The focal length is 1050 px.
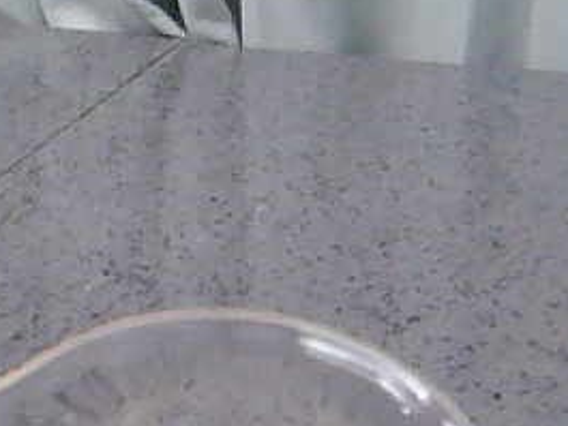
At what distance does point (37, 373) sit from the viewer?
97mm

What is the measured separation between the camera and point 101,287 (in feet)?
1.006

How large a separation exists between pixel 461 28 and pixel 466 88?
0.167 feet

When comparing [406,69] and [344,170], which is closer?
[344,170]

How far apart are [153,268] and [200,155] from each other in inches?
3.41

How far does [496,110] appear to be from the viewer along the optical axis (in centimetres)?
42.6

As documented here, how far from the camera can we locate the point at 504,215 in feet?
1.129

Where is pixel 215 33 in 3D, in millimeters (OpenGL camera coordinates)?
(-33, 86, -511)

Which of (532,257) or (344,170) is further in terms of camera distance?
(344,170)

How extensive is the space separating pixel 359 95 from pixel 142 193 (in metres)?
0.121

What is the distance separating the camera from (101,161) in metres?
0.389

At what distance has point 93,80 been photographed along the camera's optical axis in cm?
46.7

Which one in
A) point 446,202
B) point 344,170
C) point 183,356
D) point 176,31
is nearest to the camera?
point 183,356

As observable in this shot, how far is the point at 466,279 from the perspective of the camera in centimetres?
30.8

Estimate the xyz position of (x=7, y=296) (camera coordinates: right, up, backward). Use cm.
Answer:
(-8.1, -2.4, -30.2)

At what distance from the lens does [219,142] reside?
0.403 meters

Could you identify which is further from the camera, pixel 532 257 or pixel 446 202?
pixel 446 202

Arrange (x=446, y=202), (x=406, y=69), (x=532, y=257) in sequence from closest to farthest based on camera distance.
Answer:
1. (x=532, y=257)
2. (x=446, y=202)
3. (x=406, y=69)

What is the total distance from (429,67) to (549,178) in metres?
0.120

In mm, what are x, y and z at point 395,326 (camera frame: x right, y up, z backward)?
(30, -31, -286)

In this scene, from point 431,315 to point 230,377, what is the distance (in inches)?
7.61

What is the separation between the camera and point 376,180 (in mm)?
369

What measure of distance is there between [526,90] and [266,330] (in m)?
0.362
